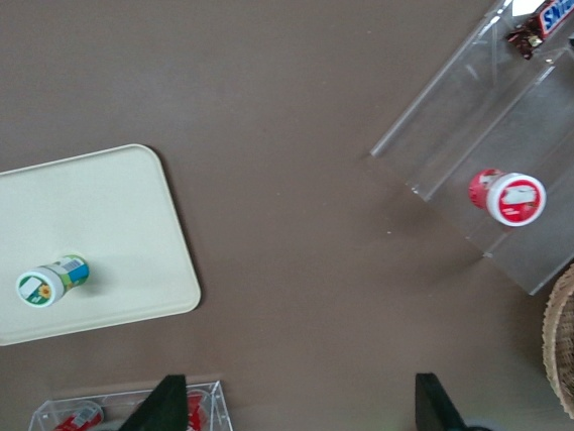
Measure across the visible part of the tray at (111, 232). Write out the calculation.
True size ≈ 27.2 cm
Opposite edges: (71, 157), (102, 327)
Apparent size = √((102 − 71)² + (327 − 157)²) = 173 px
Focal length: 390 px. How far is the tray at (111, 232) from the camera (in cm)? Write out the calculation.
Distance = focal length × true size / apparent size = 390 × 27.2 / 173 = 61.3 cm
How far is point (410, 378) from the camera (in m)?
0.654
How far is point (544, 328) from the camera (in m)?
0.590
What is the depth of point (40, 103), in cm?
54.4
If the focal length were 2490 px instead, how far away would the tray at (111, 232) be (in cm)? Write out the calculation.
Distance = focal length × true size / apparent size = 2490 × 27.2 / 173 = 391.5 cm
